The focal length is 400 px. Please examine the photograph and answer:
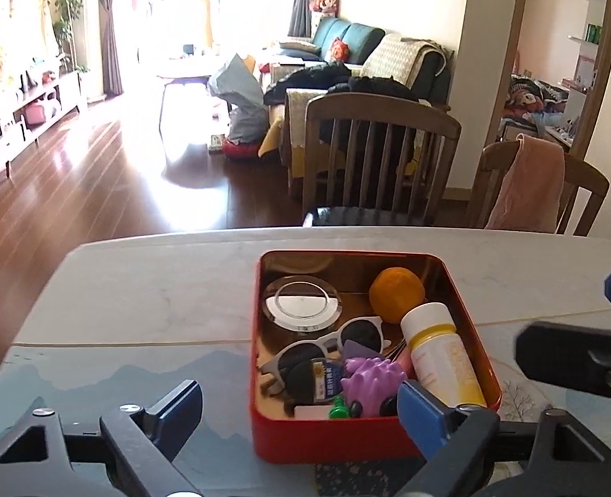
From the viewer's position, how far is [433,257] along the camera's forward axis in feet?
1.250

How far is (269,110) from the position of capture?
2.302m

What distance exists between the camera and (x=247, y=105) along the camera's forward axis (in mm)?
2261

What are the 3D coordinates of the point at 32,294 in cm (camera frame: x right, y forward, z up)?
(-120.7, 143.8, -16.9)

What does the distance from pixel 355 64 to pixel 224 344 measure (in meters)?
2.760

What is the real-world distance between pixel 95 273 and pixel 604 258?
0.783m

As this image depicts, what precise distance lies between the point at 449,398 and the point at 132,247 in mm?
405

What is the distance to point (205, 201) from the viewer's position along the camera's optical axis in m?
2.131

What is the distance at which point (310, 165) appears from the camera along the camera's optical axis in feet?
3.794

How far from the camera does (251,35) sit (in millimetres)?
4168

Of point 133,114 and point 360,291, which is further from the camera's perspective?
point 133,114

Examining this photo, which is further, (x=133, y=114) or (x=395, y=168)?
(x=133, y=114)

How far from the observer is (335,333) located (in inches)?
13.14

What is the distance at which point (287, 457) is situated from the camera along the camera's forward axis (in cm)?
25.9

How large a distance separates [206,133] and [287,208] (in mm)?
1018

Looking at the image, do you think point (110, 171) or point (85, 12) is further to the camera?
point (85, 12)

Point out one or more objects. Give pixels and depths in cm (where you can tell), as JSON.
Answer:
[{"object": "table", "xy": [135, 300], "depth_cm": 39.5}, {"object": "yellow label", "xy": [442, 351], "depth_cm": 28.4}, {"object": "purple spiky ball", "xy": [371, 380], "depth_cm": 26.9}, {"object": "round mirror compact", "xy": [302, 305]}, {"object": "red tin", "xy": [331, 440], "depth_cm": 24.4}]

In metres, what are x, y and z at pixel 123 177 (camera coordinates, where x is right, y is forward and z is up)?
(-1.168, 2.341, 0.482)
